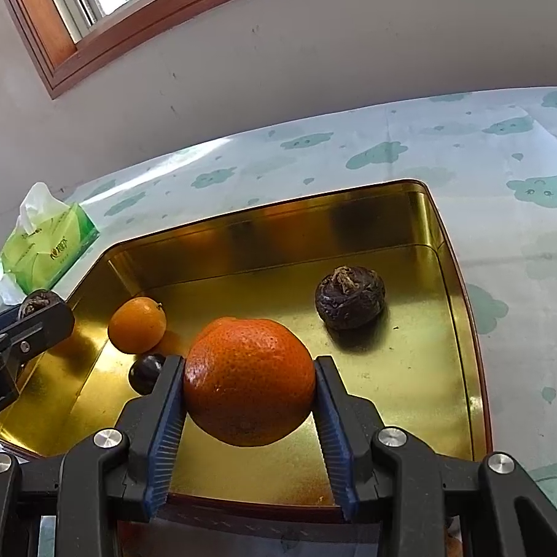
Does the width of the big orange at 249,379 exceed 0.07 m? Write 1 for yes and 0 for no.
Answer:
0
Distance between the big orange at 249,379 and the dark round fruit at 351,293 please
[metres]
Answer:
approximately 0.102 m
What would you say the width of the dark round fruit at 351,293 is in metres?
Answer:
approximately 0.037 m
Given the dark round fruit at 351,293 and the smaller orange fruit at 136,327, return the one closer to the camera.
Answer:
the dark round fruit
